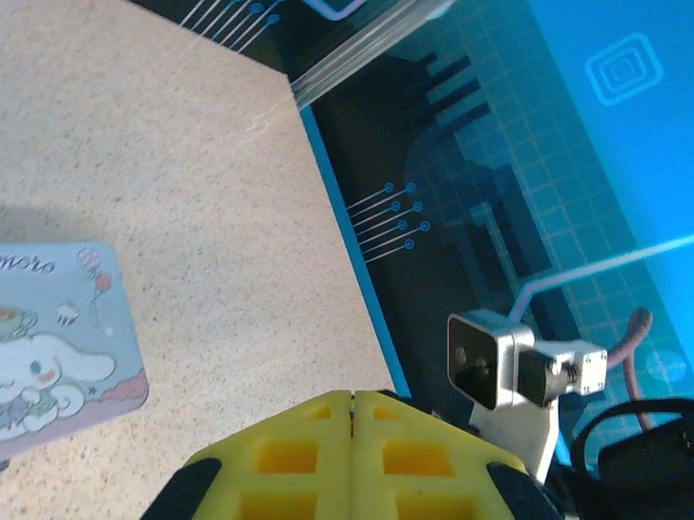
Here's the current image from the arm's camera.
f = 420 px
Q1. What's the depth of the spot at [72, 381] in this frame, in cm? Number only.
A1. 27.2

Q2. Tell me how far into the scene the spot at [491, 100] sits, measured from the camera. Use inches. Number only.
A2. 26.3

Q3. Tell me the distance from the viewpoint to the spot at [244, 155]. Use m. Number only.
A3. 0.617

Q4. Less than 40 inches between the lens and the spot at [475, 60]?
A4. Yes.

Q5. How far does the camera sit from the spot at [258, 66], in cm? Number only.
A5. 73.5

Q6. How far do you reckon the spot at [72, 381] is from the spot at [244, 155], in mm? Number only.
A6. 416

